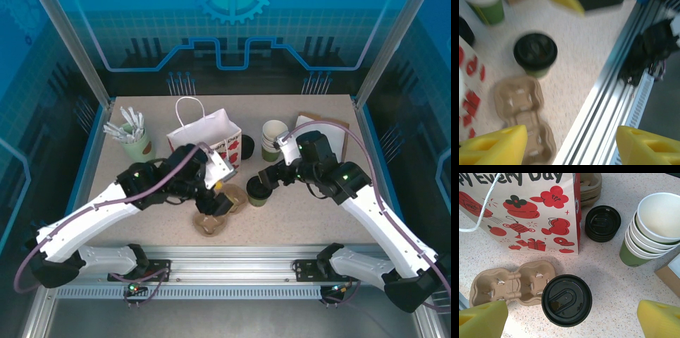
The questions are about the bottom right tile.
Operator: What gripper opening do I need for the takeout coffee located at x=566, y=300 in mm? Number only.
Robot: 87
Operator: camera to the white paper bag located at x=528, y=211 distance pls
(in mm) Number only.
Robot: 222
